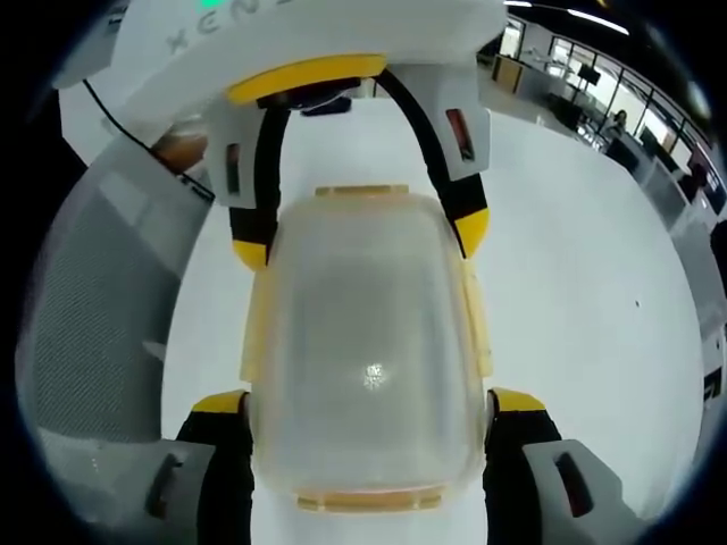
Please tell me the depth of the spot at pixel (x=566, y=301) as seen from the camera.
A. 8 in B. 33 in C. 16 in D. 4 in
A
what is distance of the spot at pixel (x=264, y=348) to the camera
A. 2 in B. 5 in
B
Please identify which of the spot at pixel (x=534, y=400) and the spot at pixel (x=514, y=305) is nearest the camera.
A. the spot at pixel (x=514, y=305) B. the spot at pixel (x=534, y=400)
B
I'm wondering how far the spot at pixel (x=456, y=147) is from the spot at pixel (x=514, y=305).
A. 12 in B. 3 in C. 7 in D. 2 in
C
